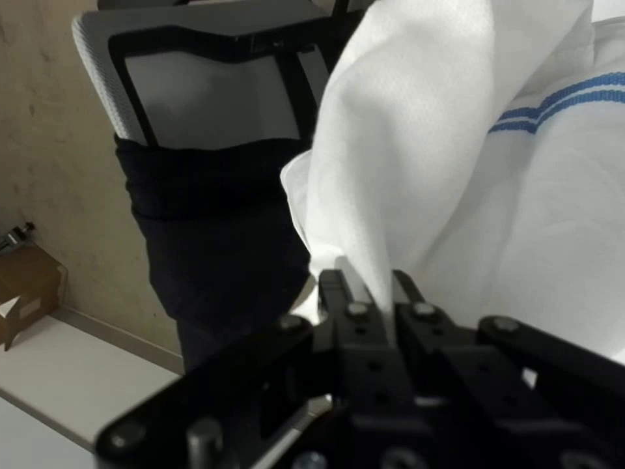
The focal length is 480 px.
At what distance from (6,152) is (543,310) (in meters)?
2.414

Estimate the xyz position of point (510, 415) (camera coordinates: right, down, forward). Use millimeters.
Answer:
(35, 32, 89)

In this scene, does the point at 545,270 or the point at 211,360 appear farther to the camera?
the point at 545,270

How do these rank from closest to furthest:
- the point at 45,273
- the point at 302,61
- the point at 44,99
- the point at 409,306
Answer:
the point at 409,306 < the point at 302,61 < the point at 44,99 < the point at 45,273

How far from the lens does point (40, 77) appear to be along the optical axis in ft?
5.827

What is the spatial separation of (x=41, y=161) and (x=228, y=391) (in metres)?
2.232

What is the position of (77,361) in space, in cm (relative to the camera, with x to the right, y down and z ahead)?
(-105.4, 57.1, 206.0)

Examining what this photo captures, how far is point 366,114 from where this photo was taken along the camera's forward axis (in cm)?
18.3

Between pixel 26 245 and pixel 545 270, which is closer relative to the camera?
pixel 545 270

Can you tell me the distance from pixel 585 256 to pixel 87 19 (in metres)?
0.402

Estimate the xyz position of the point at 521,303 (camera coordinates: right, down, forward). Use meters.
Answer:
(0.084, 0.028, 0.202)

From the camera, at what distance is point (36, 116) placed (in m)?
1.875

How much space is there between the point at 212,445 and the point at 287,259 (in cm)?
40.9

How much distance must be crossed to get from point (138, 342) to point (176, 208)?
1968mm

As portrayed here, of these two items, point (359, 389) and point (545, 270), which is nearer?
point (359, 389)

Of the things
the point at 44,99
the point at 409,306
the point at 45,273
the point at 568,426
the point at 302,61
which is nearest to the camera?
the point at 568,426

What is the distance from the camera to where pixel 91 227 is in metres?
1.997

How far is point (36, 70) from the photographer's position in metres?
1.773

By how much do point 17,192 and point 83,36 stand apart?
2141 mm

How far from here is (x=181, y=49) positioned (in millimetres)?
558

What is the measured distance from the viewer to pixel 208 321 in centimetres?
45.0

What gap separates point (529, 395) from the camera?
96mm

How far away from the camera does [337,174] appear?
17.3 cm
